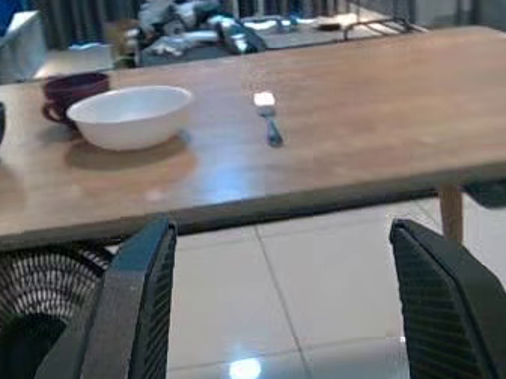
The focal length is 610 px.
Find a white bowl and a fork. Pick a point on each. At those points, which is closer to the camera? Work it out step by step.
White bowl: pixel (151, 119), depth ≈ 75.5 cm
Fork: pixel (262, 100), depth ≈ 89.3 cm
Comparison: 75.5 < 89.3
Closer to the camera: white bowl
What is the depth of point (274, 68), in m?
1.145
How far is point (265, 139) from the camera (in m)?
0.760
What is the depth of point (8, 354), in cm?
82.4
